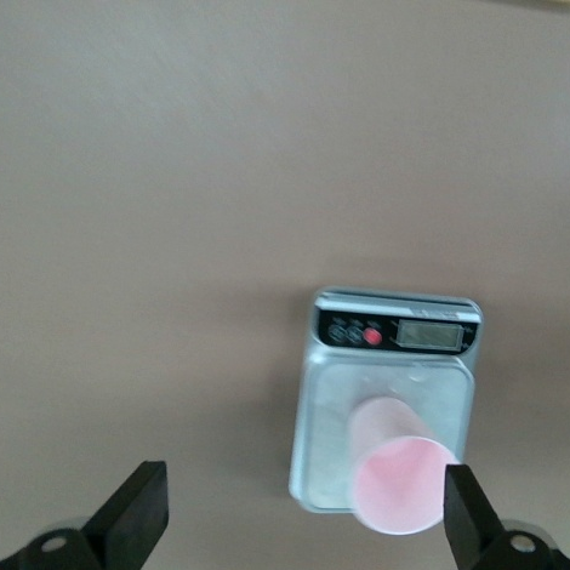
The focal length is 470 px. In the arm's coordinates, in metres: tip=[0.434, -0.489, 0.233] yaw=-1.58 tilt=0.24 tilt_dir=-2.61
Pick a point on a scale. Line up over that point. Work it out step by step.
Scale: at (402, 346)
Where the gripper would land: (288, 290)
Error right in the picture ≈ 0.089 m
Error up in the picture ≈ -0.044 m
Picture right, in the arm's axes = (cos(yaw), sin(yaw)) = (cos(-1.58), sin(-1.58)) = (-0.009, -1.000)
Picture up, in the arm's axes = (-sin(yaw), cos(yaw)) = (1.000, -0.009)
Move = error right · picture right + error up · picture up = 0.089 · (-0.009, -1.000) + (-0.044) · (1.000, -0.009) = (-0.045, -0.089) m
Target = tip + move = (0.434, -0.489) + (-0.045, -0.089) = (0.389, -0.578) m
Length of the move = √((-0.045)² + (-0.089)²) = 0.100 m
Lined up before the move (within 0.02 m)? 0.100 ≥ 0.02, so no
